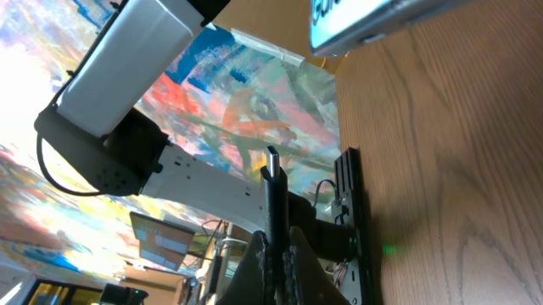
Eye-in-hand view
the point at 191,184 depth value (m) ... 0.371
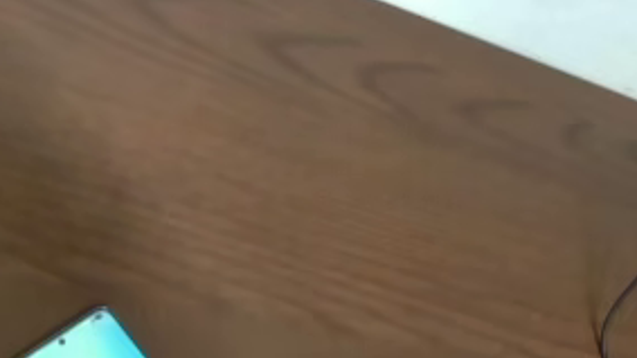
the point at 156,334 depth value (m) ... 0.444
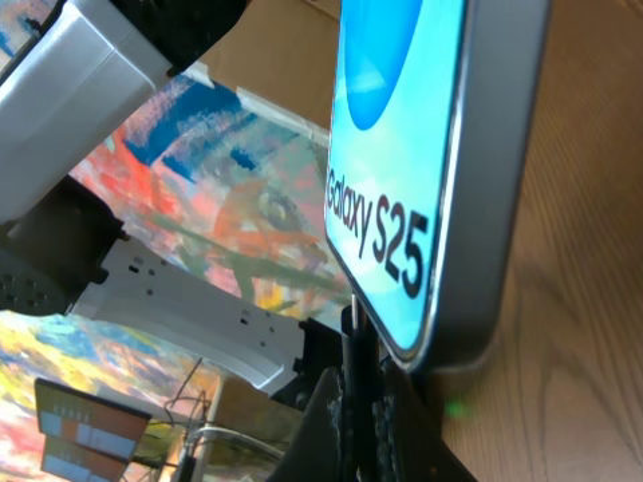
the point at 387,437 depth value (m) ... 0.067
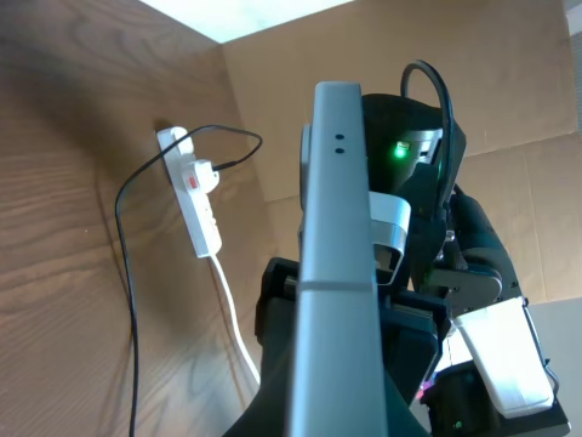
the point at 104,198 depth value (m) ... 0.468
